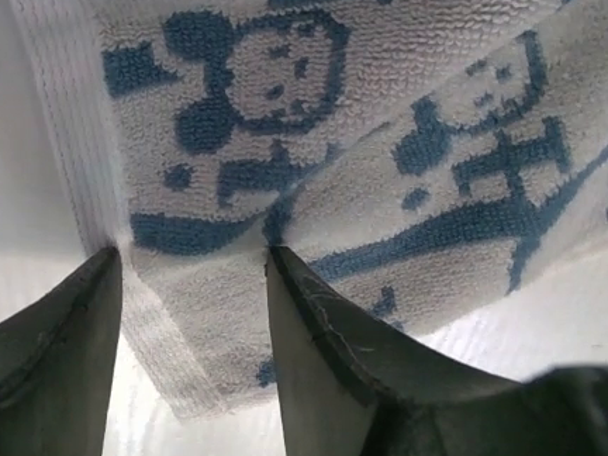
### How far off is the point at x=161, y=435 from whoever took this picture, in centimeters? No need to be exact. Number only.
19

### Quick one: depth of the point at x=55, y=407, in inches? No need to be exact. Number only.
3

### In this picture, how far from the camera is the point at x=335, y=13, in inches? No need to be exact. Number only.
5

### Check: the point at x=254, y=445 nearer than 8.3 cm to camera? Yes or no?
No

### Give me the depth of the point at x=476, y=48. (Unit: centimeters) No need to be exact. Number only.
13

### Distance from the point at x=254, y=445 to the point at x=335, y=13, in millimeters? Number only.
144

